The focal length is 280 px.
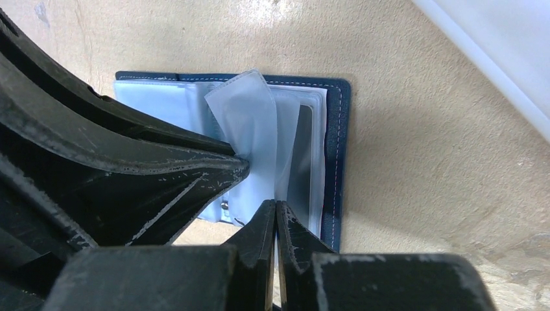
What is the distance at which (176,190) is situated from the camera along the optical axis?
0.12 m

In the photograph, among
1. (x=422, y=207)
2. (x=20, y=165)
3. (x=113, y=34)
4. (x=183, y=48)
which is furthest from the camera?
(x=113, y=34)

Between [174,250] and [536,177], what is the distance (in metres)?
0.13

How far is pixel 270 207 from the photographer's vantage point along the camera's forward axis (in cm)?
12.7

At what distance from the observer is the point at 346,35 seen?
12.1 cm

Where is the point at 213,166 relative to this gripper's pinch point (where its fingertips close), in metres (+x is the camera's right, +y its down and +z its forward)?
(-0.029, -0.023, -0.018)

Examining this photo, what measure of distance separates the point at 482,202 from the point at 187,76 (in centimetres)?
16.6

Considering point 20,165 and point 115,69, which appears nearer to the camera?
point 20,165

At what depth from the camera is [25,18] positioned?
9.10 inches

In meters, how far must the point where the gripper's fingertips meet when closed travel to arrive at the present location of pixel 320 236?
0.03

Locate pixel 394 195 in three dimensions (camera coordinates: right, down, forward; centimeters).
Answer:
(5.6, 1.8, 13.7)

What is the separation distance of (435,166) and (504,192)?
28 mm

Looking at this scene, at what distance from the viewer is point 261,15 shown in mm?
135

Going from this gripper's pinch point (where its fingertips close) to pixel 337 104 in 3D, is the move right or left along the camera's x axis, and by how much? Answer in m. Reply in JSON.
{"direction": "right", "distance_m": 0.029}

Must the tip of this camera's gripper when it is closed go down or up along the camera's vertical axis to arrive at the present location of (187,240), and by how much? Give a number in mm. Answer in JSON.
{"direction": "down", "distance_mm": 43}

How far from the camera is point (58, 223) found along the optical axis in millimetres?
75

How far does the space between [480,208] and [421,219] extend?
25 millimetres

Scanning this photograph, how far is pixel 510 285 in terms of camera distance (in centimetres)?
12.7

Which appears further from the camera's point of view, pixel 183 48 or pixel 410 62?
pixel 183 48

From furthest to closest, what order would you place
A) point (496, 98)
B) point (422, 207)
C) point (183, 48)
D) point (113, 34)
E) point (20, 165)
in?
point (113, 34) > point (183, 48) > point (422, 207) > point (496, 98) > point (20, 165)

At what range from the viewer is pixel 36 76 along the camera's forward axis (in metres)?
0.08

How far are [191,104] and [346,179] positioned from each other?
0.10m

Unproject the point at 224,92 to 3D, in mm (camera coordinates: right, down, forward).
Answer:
(-29, -34, 146)

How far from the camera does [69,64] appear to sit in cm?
22.6

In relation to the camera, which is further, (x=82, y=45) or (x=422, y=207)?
(x=82, y=45)

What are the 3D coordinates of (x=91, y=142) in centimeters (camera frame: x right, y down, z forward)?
(-5.2, -0.5, 7.7)

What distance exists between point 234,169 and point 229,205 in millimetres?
49
